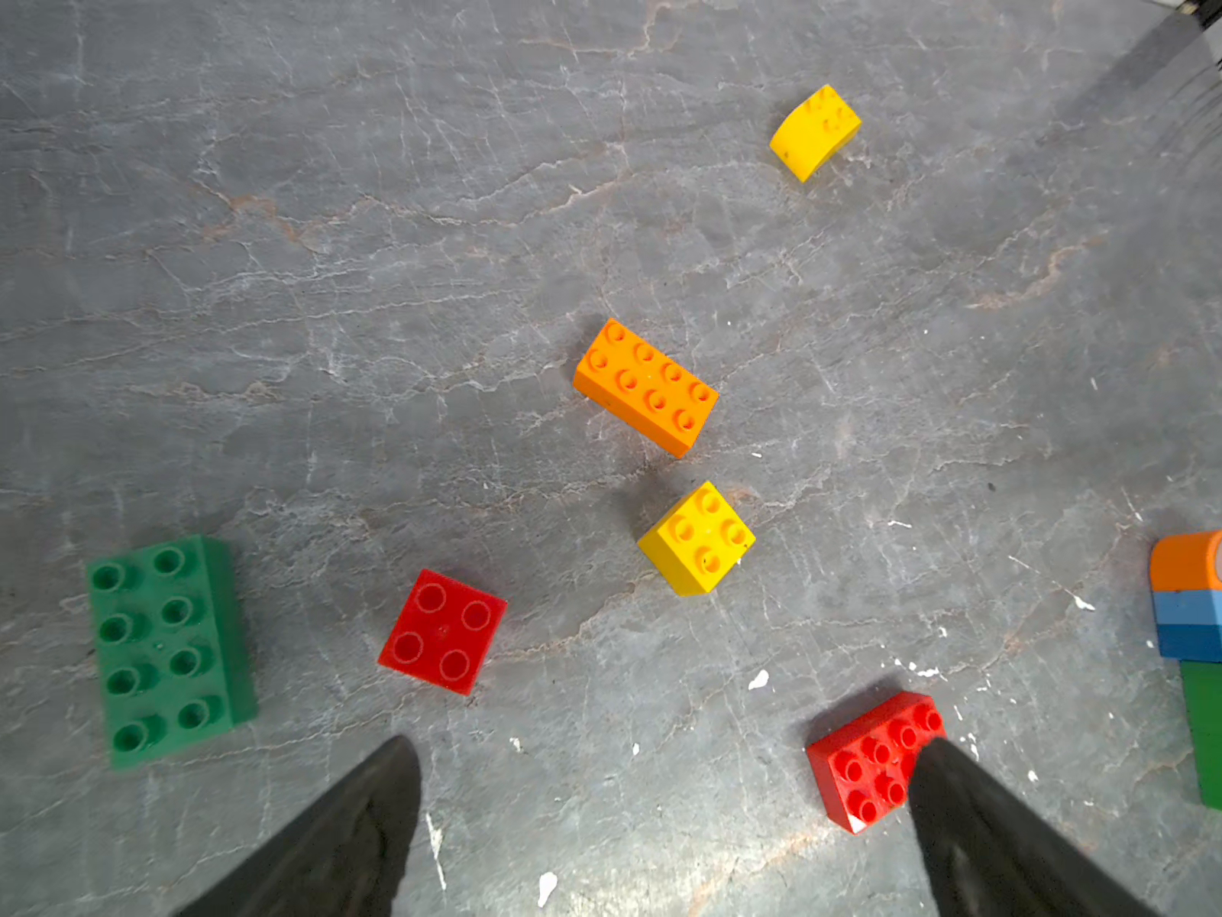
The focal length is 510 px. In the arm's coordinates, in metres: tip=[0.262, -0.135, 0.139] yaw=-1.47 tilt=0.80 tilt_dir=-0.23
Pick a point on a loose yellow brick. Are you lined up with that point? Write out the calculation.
Loose yellow brick: pixel (696, 538)
Going straight down, the gripper lands at: (569, 679)
Offset right in the image ≈ 0.042 m
Offset up in the image ≈ 0.052 m
Image right, in the arm's axes = (cos(yaw), sin(yaw)) = (cos(-1.47), sin(-1.47)) = (0.101, -0.995)
Image up, in the arm's axes = (-sin(yaw), cos(yaw)) = (0.995, 0.101)
Move = offset right × image right + offset up × image up = 0.042 × (0.101, -0.995) + 0.052 × (0.995, 0.101) = (0.056, -0.037) m
New position = tip + move = (0.262, -0.135) + (0.056, -0.037) = (0.318, -0.172) m
Distance to move = √(0.056² + (-0.037)²) = 0.067 m
Lined up (within 0.02 m)? 0.067 ≥ 0.02, so no
